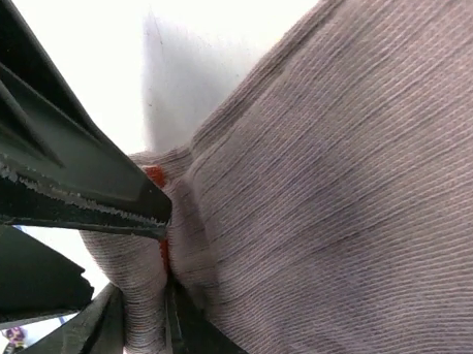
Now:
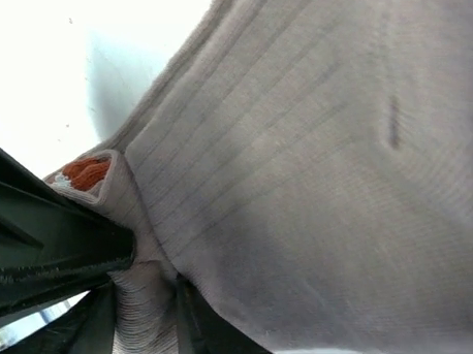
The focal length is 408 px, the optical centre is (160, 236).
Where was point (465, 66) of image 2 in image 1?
out of view
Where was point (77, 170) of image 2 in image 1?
moved
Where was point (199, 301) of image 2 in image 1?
on the gripper
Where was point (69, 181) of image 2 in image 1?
moved
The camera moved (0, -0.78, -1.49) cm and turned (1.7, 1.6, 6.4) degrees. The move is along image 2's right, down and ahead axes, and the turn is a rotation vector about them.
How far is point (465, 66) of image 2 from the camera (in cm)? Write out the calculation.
Match in image 1: out of view, so can't triangulate
Depth by eye ≈ 6.1 cm
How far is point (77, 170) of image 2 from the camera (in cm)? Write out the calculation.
Match in image 1: it moved, so can't triangulate
Depth by eye ≈ 13.1 cm
